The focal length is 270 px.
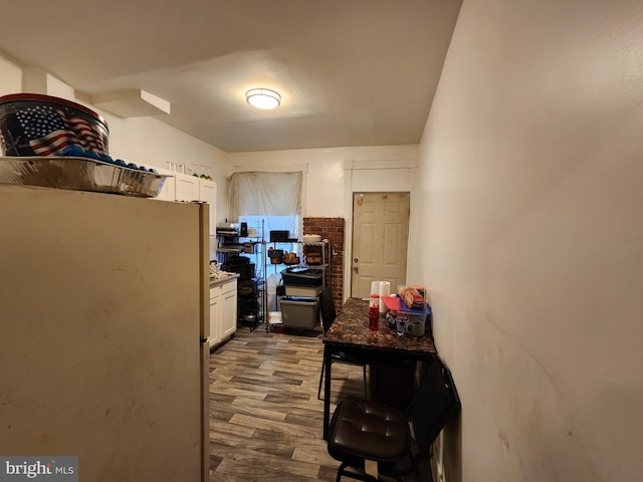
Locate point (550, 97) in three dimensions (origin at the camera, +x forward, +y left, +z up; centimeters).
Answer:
(56, -48, 30)

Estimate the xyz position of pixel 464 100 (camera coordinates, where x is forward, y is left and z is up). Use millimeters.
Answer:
(1269, -677, 662)

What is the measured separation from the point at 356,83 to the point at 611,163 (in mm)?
2188

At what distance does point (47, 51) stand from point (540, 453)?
10.3 feet

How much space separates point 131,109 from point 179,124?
2.21ft

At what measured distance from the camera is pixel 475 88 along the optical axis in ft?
3.59

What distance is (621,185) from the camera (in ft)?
1.25

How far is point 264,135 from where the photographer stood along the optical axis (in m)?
3.58

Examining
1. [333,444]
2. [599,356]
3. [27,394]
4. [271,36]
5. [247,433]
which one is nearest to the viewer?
[599,356]

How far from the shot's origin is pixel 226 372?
9.32 ft

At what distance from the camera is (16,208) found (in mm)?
557

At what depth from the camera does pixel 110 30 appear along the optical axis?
1.63m

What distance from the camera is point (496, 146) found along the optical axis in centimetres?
84

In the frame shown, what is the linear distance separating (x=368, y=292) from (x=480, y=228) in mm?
3242

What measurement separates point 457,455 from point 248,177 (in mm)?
4145

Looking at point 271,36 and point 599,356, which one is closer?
point 599,356

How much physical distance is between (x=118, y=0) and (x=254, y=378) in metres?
3.01

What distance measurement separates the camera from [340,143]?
12.8ft

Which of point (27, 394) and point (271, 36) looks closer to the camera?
point (27, 394)

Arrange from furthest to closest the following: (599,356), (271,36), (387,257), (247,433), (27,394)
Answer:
(387,257)
(247,433)
(271,36)
(27,394)
(599,356)

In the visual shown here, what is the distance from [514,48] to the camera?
28.8 inches

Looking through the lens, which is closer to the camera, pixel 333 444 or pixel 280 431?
pixel 333 444

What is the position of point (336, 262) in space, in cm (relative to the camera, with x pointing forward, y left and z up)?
(411, -22, -33)
